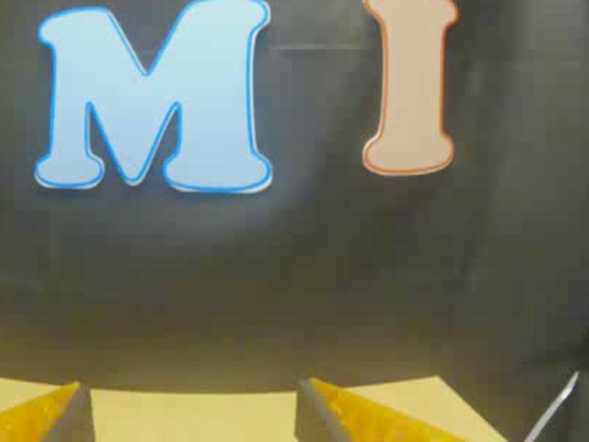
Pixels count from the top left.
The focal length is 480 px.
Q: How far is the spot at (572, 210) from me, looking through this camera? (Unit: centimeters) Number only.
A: 75.1
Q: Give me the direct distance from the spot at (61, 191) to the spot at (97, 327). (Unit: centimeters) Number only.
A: 23.2
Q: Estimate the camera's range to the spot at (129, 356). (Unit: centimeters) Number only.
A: 63.7
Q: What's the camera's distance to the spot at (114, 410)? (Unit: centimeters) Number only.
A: 49.3
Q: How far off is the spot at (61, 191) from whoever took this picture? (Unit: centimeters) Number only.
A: 57.5
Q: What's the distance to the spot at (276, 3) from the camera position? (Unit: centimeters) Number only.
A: 59.1
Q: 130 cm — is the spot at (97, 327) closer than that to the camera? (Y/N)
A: Y
